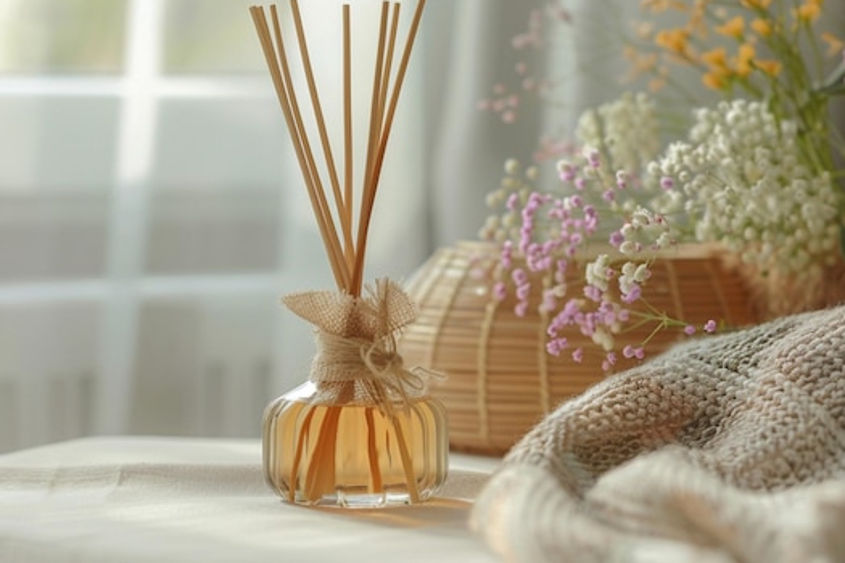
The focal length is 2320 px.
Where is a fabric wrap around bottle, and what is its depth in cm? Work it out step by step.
Position in the image: (361, 345)
Opposite edges: (324, 291), (401, 406)
Apparent size = √((401 - 324)² + (406 - 291)²) = 138 px
Actual size ≈ 5.9 cm
Depth = focal length × actual size / apparent size = 2320 × 5.9 / 138 = 99.2 cm
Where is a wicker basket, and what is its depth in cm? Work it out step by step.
Position in the image: (515, 345)
Opposite edges: (409, 364), (744, 290)
Apparent size = √((744 - 409)² + (364 - 290)²) = 343 px
Actual size ≈ 17.4 cm
Depth = focal length × actual size / apparent size = 2320 × 17.4 / 343 = 117.7 cm
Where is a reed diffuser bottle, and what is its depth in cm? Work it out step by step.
Position in the image: (353, 324)
Opposite edges: (343, 10), (362, 507)
Apparent size = √((362 - 343)² + (507 - 10)²) = 497 px
Actual size ≈ 21.3 cm
Depth = focal length × actual size / apparent size = 2320 × 21.3 / 497 = 99.4 cm
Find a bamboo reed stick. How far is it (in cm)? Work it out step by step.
Position in the image: (343, 206)
Opposite edges: (333, 481), (343, 8)
Apparent size = √((343 - 333)² + (481 - 8)²) = 473 px
Actual size ≈ 20.6 cm
Depth = focal length × actual size / apparent size = 2320 × 20.6 / 473 = 101.0 cm
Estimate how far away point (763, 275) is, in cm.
119.7
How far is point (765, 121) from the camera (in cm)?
117.3
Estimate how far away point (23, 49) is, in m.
1.50
